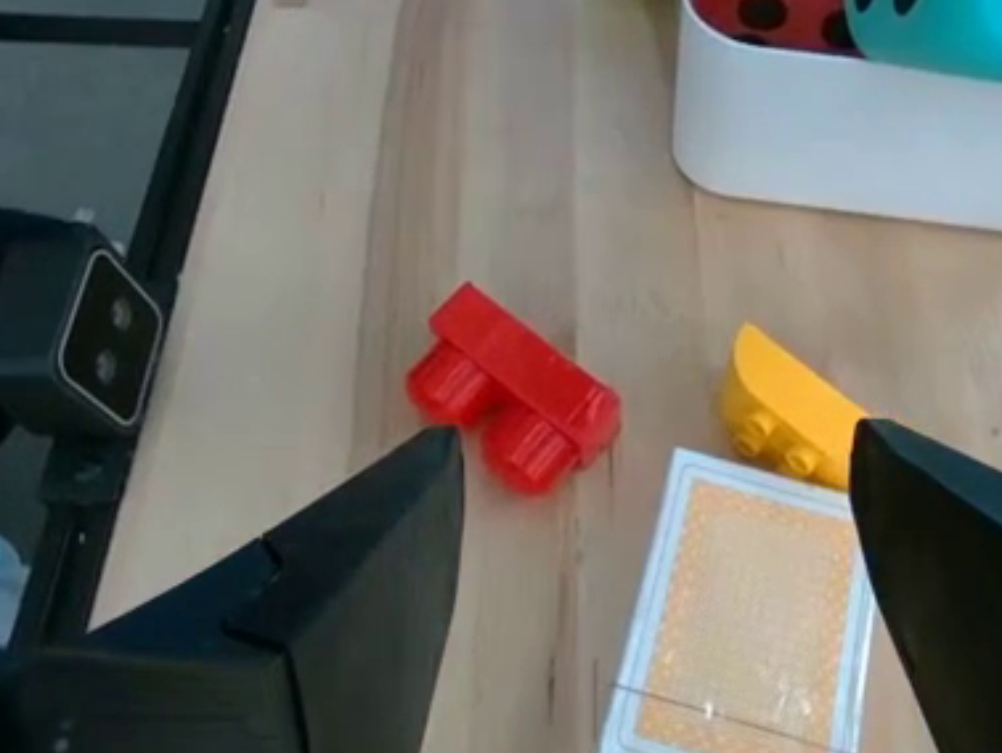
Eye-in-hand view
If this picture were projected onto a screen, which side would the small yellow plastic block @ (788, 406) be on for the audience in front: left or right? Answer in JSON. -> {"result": "right"}
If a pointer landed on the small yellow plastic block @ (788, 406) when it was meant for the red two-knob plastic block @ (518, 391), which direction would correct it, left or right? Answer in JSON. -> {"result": "left"}
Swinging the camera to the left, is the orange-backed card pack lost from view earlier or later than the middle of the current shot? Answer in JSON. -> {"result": "earlier"}
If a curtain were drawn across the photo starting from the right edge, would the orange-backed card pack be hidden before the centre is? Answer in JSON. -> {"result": "yes"}
